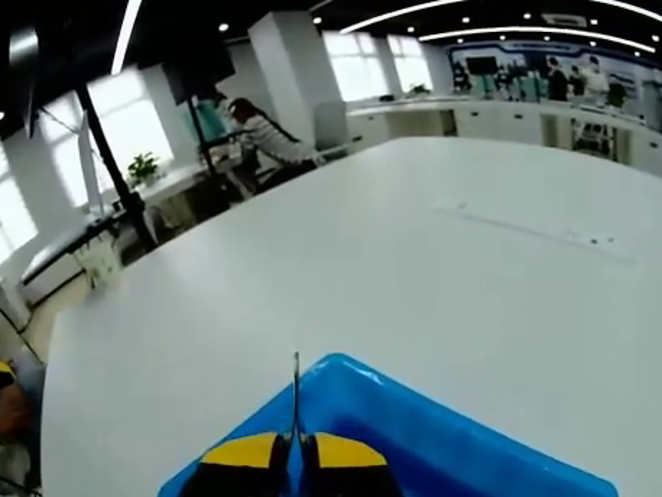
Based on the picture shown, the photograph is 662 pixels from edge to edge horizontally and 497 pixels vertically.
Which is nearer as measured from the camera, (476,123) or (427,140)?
(427,140)

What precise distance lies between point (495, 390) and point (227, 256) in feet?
1.295

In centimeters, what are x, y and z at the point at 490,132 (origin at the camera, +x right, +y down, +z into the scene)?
(133.1, -98.5, 215.3)

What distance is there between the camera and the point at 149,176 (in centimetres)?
246.6

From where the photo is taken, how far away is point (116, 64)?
2.550 m

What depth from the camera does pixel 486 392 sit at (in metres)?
0.164

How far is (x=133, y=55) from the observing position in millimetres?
2933

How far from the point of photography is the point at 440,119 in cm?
337.9

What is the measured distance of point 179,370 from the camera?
0.237 meters

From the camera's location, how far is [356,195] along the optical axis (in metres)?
0.551

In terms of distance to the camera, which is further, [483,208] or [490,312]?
[483,208]

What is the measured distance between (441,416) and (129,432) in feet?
0.773

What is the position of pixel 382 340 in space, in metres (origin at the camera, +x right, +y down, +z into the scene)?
(0.041, 0.071, 0.229)

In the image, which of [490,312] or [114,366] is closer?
[490,312]

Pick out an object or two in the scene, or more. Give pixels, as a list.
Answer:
- tweezers (297, 399)

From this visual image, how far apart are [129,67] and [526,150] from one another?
453.2 cm

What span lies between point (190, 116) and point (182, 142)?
251.4 centimetres

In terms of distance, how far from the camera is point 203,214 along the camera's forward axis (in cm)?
248.0
